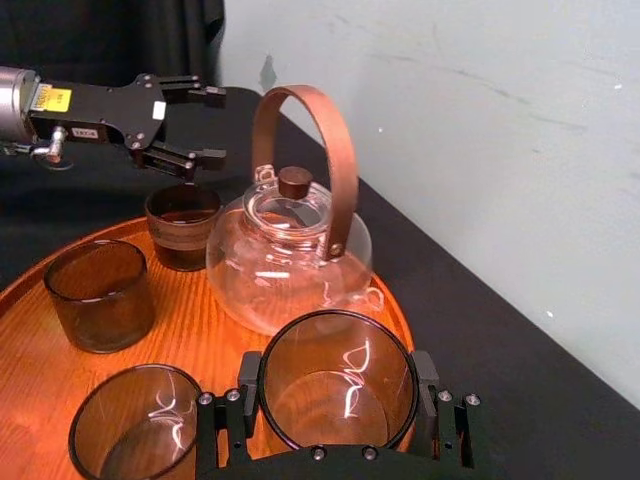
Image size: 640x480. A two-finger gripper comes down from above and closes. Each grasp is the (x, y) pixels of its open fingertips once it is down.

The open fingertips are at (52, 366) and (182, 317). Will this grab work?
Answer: No

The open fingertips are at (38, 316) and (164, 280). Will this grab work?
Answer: Yes

